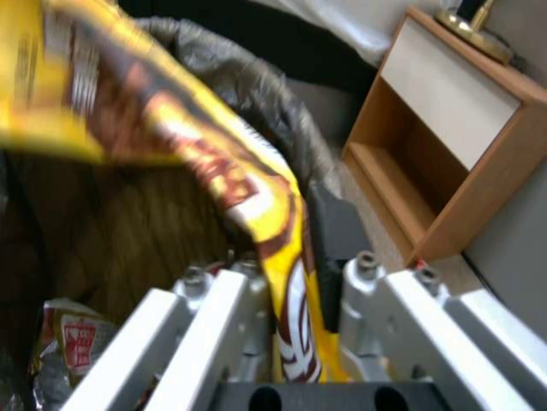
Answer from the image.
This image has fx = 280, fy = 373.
how far the point at [476, 162] from the point at [466, 88]
a) 281 mm
b) 138 mm
c) 68 mm
d) 572 mm
Answer: b) 138 mm
How far is the point at [338, 41] from me, looking through this camera?
a) 836 mm
b) 1818 mm
Answer: a) 836 mm
Can you tell if the point at [476, 162] is closer to the camera than the point at [432, 198]?
a) No
b) Yes
Answer: b) Yes
Say the depth of the point at [364, 89].
a) 487 mm
b) 1001 mm
Answer: b) 1001 mm
Find the distance between the point at [377, 196] and the camera.
a) 941 mm
b) 452 mm
Answer: a) 941 mm
i need the depth for the point at [476, 62]
a) 641 mm
b) 1368 mm
c) 2919 mm
Answer: a) 641 mm
Let me check the distance from the point at [432, 198] to the point at [338, 41].
a) 325 mm
b) 546 mm
c) 918 mm
d) 1542 mm
Answer: b) 546 mm
distance camera the point at [466, 88]
a) 2289 mm
b) 1239 mm
c) 4227 mm
d) 671 mm
Answer: d) 671 mm
